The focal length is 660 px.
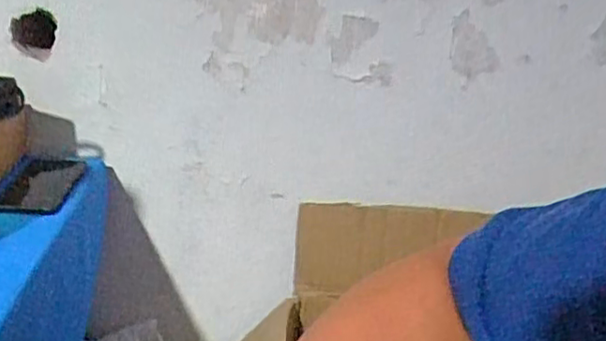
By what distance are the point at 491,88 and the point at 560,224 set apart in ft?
2.109

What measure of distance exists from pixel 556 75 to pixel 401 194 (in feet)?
0.872

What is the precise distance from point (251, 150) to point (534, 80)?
404 mm

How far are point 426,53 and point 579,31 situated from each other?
200mm

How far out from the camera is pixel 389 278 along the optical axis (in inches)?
14.91

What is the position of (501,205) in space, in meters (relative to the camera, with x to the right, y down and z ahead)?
(0.294, 0.053, 1.009)

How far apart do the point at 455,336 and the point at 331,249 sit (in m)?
0.639

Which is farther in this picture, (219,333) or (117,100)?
(219,333)

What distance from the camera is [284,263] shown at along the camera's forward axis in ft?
3.427

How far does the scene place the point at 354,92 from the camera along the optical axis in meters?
0.926

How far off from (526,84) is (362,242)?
32.1 cm

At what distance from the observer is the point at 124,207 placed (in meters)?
0.971

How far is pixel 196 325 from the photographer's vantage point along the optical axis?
105.2 cm

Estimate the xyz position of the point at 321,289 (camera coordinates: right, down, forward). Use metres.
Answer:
(0.027, 0.181, 0.997)

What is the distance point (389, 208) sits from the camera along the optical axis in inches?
38.57

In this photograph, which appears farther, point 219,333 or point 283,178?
point 219,333

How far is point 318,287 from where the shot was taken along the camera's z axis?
1004 millimetres

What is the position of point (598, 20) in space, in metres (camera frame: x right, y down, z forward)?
(0.397, -0.201, 0.934)

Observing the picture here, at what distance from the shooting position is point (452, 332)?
1.187 feet

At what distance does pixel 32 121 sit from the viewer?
91.5cm

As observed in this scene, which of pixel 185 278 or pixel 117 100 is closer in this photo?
pixel 117 100
